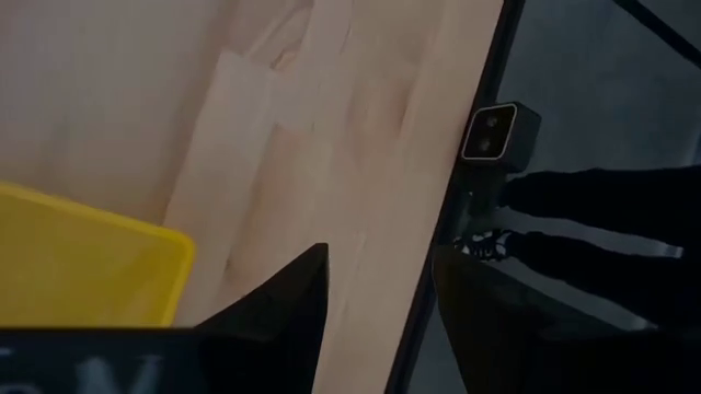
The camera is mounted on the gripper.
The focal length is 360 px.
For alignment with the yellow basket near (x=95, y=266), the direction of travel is left.
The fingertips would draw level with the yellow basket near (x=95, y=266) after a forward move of 9.1 cm.
